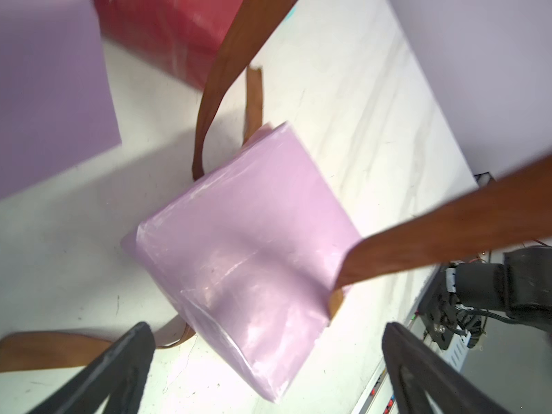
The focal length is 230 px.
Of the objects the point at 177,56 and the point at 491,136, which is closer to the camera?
the point at 177,56

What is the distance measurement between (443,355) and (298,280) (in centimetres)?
33.4

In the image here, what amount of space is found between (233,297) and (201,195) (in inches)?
2.37

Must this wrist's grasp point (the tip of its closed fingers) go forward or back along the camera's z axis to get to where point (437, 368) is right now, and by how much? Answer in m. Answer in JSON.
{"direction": "back", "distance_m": 0.024}

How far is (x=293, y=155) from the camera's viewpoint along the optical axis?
0.177 metres

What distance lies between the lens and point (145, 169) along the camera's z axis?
7.84 inches

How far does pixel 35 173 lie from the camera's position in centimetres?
14.7

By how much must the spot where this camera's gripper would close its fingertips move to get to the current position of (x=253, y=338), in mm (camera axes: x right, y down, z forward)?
(-12, 24, 44)

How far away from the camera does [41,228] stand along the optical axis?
0.525 feet

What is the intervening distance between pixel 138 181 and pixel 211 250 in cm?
10.7

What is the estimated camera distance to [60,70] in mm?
96

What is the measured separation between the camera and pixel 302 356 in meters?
0.154

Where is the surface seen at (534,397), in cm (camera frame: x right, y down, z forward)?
(49.3, 34.0, 45.4)

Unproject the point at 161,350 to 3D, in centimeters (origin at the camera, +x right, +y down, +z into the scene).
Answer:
(-9.0, 10.5, 18.2)

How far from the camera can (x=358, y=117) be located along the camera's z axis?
357mm

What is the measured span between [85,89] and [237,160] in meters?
0.085

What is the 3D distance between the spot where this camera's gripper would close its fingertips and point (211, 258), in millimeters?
59

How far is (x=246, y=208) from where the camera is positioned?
0.152m

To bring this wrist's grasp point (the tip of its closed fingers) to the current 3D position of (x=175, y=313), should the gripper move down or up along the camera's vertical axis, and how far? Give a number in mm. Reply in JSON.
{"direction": "down", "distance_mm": 33}

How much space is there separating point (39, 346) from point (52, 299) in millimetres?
27

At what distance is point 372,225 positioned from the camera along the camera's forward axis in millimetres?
327

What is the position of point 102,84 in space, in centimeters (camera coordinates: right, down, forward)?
(-9.1, -6.0, 11.9)

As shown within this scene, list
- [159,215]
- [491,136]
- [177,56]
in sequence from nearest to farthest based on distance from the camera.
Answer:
[159,215] < [177,56] < [491,136]

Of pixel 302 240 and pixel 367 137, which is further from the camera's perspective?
pixel 367 137

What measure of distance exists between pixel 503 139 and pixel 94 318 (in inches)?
28.78

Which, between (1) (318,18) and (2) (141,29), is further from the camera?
(1) (318,18)

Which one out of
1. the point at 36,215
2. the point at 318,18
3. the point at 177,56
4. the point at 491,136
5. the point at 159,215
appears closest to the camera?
the point at 159,215
